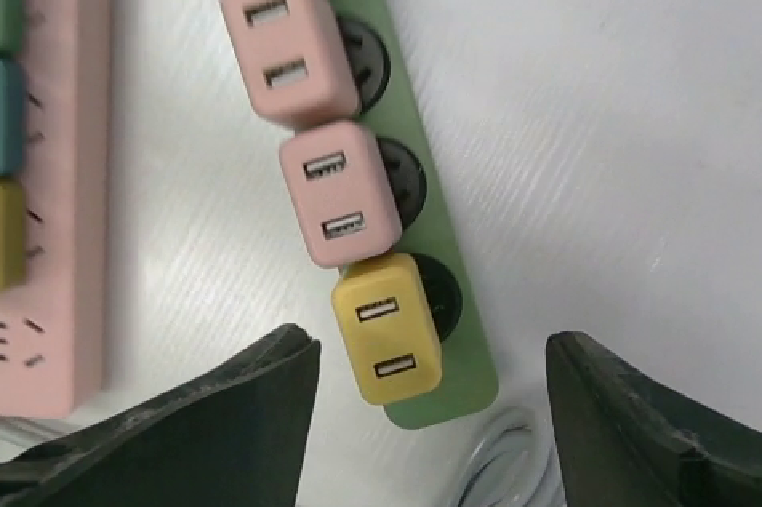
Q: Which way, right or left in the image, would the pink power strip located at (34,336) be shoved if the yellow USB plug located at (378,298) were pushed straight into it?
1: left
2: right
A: 1: left
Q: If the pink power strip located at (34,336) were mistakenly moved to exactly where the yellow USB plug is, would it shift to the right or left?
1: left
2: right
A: 2: right
